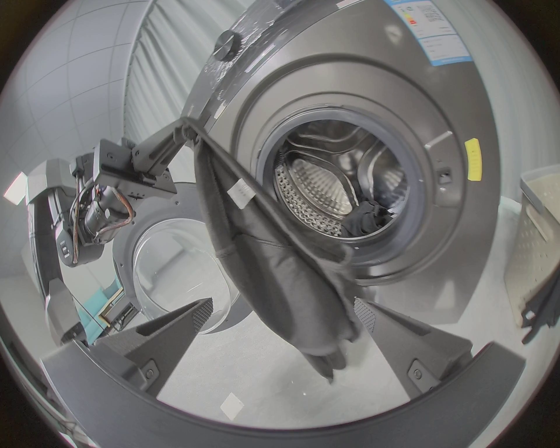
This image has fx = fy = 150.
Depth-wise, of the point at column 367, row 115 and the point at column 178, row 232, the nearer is the point at column 367, row 115.
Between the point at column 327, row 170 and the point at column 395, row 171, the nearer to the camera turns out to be the point at column 395, row 171.
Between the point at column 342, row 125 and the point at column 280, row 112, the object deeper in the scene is the point at column 342, row 125.
